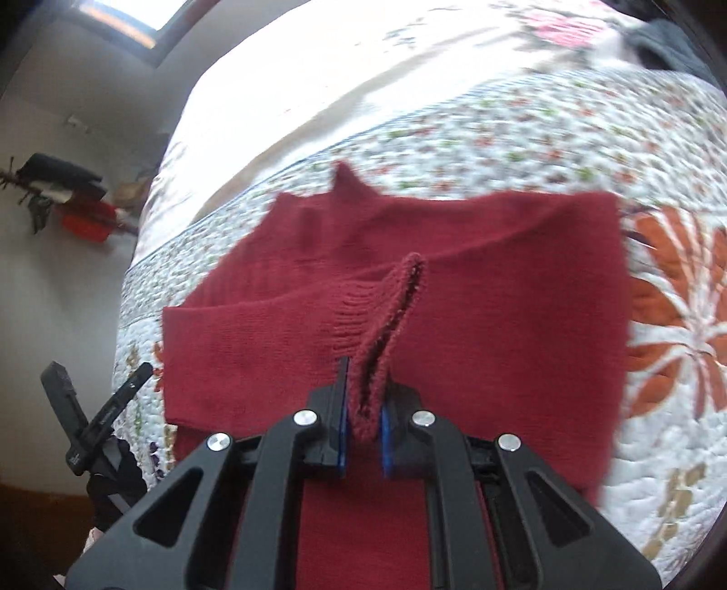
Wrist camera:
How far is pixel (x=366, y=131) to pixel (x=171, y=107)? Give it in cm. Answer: 216.3cm
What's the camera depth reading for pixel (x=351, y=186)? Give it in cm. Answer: 21.6cm
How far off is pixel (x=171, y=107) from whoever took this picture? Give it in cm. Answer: 131.6cm
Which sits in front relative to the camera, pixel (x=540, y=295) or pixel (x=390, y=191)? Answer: pixel (x=540, y=295)
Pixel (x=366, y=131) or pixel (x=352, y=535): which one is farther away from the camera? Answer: pixel (x=366, y=131)
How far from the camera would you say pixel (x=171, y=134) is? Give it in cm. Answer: 152.9cm
